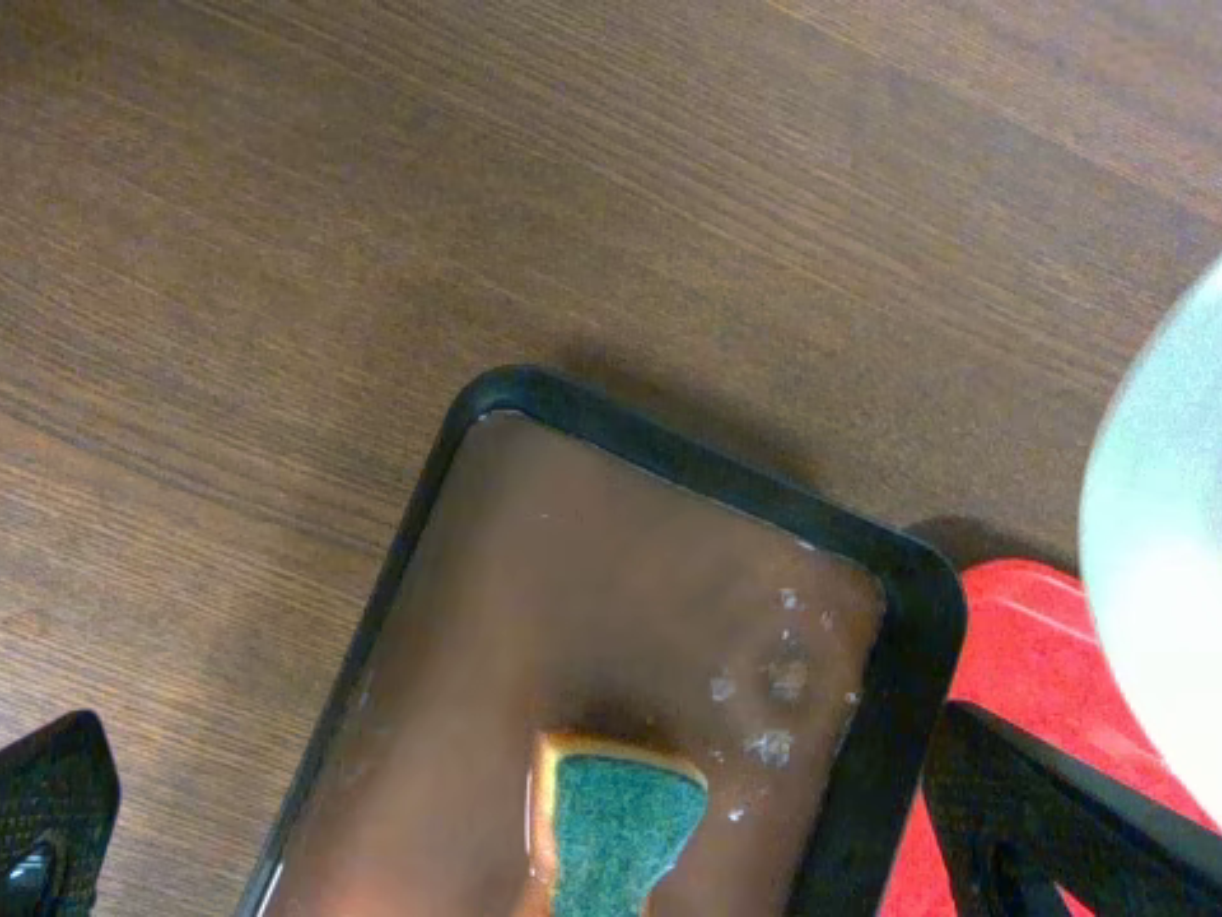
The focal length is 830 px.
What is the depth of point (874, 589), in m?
0.31
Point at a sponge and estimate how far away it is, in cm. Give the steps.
Pixel: (617, 793)
Edges: (530, 823), (685, 840)
Apparent span = sqrt((685 - 530)^2 + (840 - 823)^2) = 156 px
Real span: about 5.0 cm
Depth = focal length * real span / apparent span = 830 * 5.0 / 156 = 26.6 cm
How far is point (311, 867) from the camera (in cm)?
26.6
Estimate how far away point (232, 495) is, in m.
0.28
